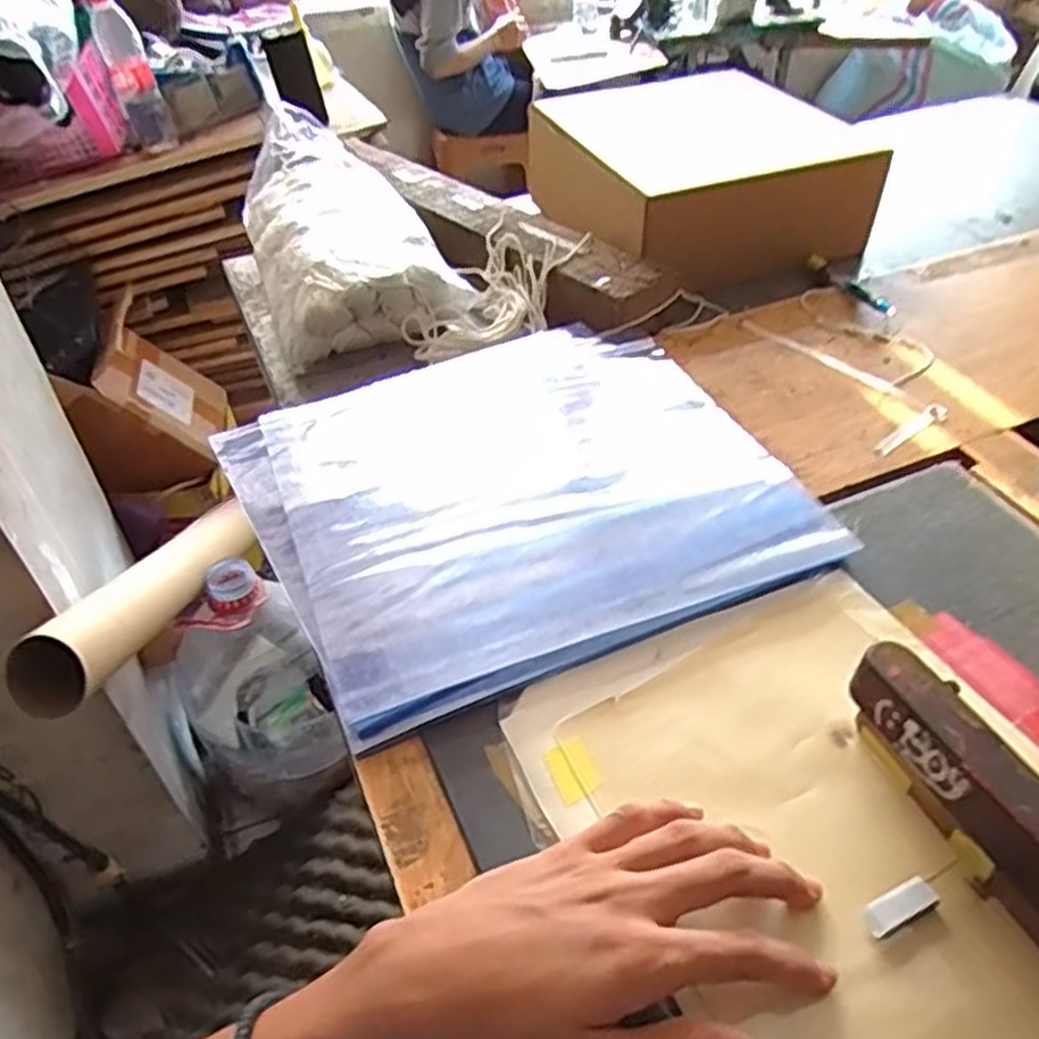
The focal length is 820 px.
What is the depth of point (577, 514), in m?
0.529
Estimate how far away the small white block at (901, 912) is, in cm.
33.7
